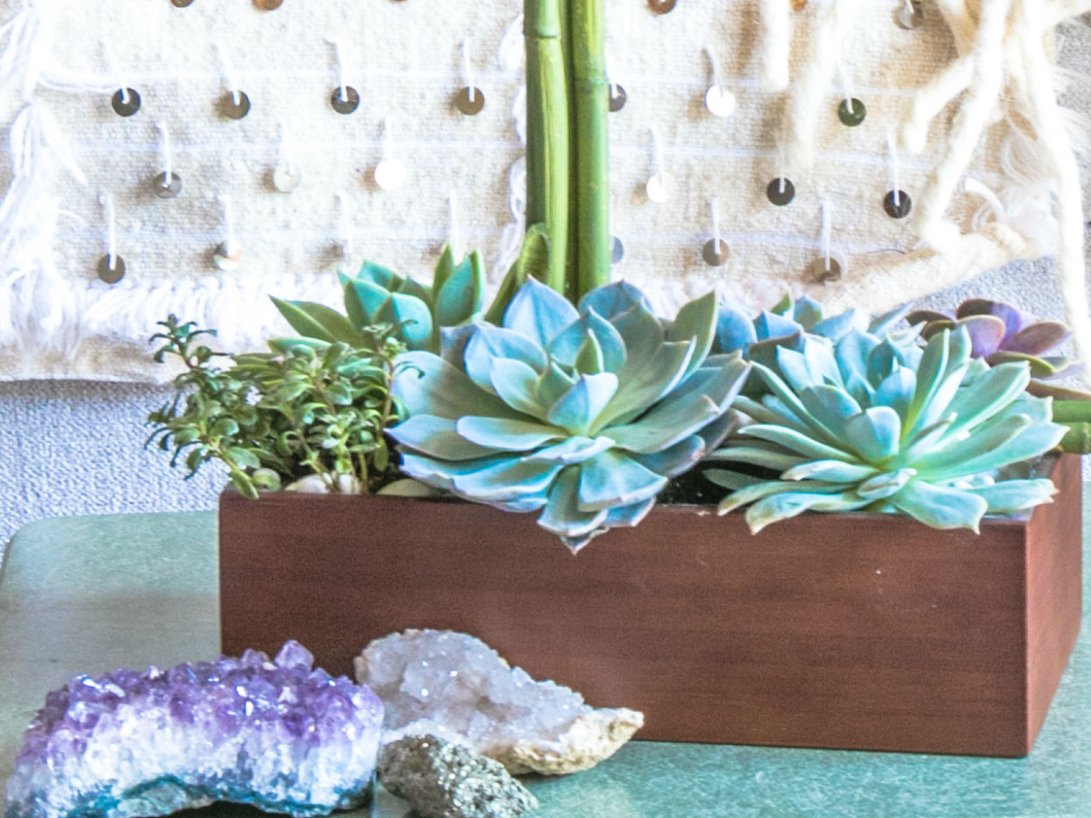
In the real world, how long is the wooden planter box? In m, please.
The true length of the wooden planter box, not its pixel size, is 0.30 meters.

How long is the rock specimen at (194, 743) physically? In m, please.
In the real world, the longest dimension of the rock specimen at (194, 743) is about 0.12 meters.

